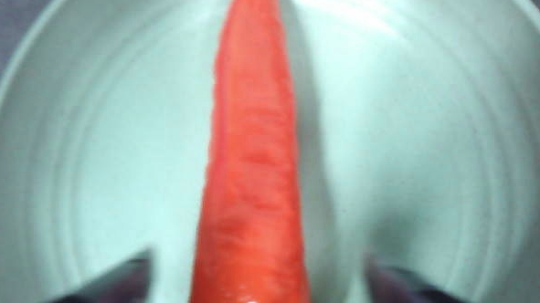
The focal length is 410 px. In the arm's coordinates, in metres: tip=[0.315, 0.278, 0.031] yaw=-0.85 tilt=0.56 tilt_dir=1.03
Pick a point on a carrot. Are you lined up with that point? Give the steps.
Carrot: at (253, 215)
Going straight down, the gripper lands at: (260, 257)
Offset right in the image ≈ 0.000 m
Offset up in the image ≈ 0.012 m
Image right, in the arm's axes = (cos(yaw), sin(yaw)) = (cos(-0.85), sin(-0.85)) = (0.660, -0.751)
Image up, in the arm's axes = (-sin(yaw), cos(yaw)) = (0.751, 0.660)
Move = offset right × image right + offset up × image up = 0.000 × (0.660, -0.751) + 0.012 × (0.751, 0.660) = (0.009, 0.008) m
Target = tip + move = (0.315, 0.278) + (0.009, 0.008) = (0.324, 0.286) m
Length of the move = √(0.009² + 0.008²) = 0.012 m
Lined up (within 0.02 m)? 0.012 < 0.02, so yes
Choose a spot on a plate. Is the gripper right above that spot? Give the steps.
Plate: at (418, 97)
Going straight down, the gripper lands at: (260, 257)
Offset right in the image ≈ 0.053 m
Offset up in the image ≈ 0.056 m
Image right, in the arm's axes = (cos(yaw), sin(yaw)) = (cos(-0.85), sin(-0.85)) = (0.660, -0.751)
Image up, in the arm's axes = (-sin(yaw), cos(yaw)) = (0.751, 0.660)
Move = offset right × image right + offset up × image up = 0.053 × (0.660, -0.751) + 0.056 × (0.751, 0.660) = (0.077, -0.003) m
Target = tip + move = (0.315, 0.278) + (0.077, -0.003) = (0.392, 0.275) m
Length of the move = √(0.077² + (-0.003)²) = 0.077 m
Lined up (within 0.02 m)? 0.077 ≥ 0.02, so no
